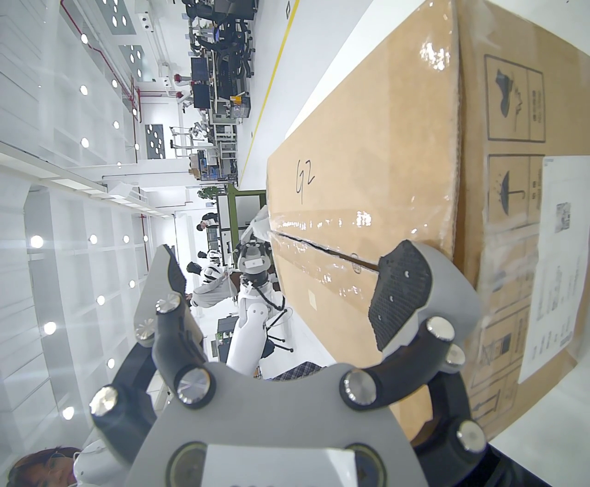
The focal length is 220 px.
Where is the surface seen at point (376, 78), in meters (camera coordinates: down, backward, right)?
(-0.082, -0.107, 0.047)

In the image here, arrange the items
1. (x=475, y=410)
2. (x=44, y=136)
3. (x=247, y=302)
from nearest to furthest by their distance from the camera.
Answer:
(x=475, y=410)
(x=247, y=302)
(x=44, y=136)

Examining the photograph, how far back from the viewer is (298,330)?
2.626 metres

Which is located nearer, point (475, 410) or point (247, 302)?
point (475, 410)

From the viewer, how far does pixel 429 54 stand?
3.08 inches

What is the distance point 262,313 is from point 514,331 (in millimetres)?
488

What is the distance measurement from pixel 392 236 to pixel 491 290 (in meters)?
0.048

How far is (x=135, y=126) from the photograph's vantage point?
5605 millimetres

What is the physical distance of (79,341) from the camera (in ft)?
12.613

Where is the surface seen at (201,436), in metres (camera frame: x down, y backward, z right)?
(0.044, -0.048, -0.019)

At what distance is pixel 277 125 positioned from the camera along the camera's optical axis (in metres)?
2.859

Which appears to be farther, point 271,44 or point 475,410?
point 271,44

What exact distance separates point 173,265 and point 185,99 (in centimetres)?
668.0

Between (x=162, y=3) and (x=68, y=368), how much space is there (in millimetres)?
6813

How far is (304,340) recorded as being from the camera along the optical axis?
244.5 cm

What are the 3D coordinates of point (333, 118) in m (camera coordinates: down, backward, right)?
(-0.085, -0.153, 0.034)

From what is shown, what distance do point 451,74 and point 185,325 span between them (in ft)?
0.443

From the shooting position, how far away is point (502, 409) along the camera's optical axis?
0.113m

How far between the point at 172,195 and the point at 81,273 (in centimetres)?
277.8

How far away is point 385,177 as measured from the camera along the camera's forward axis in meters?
0.113

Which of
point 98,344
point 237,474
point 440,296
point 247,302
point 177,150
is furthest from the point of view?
point 177,150

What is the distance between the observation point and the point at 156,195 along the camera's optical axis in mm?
6006

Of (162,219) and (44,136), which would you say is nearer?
(44,136)
